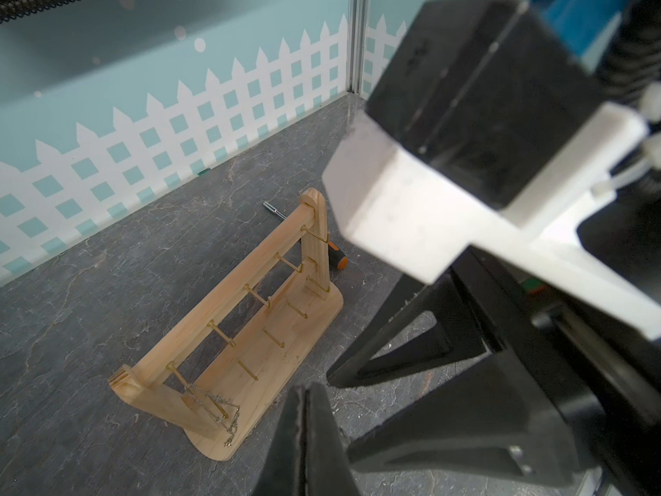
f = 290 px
Using depth, how far is pixel (192, 474) from pixel (228, 216) in millimeters? Leave out the unit.
=> 364
Is pixel (619, 306) located more distant from the camera compared to pixel (40, 330)?
=> No
Less than 200mm from the camera: is that where pixel (192, 474) is?
=> No
Estimate depth: pixel (136, 161). Answer in millimeters. Leave out the unit.
=> 533
Could you estimate how far pixel (0, 330) is from the camera in millimeters? Leave out the unit.
=> 395
